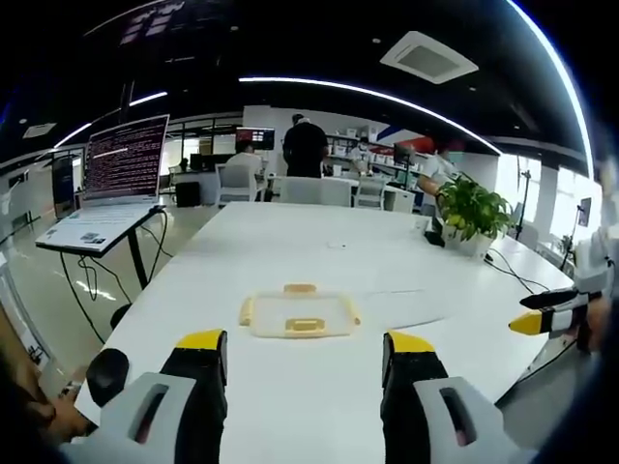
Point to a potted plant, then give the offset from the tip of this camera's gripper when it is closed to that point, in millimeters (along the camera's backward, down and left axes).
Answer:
(472, 217), offset (-478, -136, -655)

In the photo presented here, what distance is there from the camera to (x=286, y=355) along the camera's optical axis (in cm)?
26.0

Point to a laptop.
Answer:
(114, 179)

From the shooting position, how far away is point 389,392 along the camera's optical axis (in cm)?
6.3

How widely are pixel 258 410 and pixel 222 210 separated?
3.056 ft

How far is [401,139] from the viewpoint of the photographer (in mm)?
5202

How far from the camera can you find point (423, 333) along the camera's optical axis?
30.0cm

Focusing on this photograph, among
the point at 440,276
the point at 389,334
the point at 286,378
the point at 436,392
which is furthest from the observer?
the point at 440,276

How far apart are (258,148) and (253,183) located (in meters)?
1.079

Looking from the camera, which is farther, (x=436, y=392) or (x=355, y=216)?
(x=355, y=216)

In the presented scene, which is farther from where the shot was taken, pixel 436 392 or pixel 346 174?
pixel 346 174

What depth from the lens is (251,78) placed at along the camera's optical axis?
9.946 feet

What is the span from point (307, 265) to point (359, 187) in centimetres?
282.0

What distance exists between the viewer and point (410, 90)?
2971 mm

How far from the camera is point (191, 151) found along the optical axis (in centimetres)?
472.9

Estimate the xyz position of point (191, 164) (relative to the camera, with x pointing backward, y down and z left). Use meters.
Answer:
(-4.269, -1.860, 2.820)

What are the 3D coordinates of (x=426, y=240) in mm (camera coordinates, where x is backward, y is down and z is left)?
(-788, 1, -527)

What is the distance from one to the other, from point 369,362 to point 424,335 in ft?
0.422

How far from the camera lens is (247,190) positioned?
2245 mm

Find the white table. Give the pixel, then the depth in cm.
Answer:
[290,406], 18.3 cm

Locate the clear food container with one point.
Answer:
[299,315]
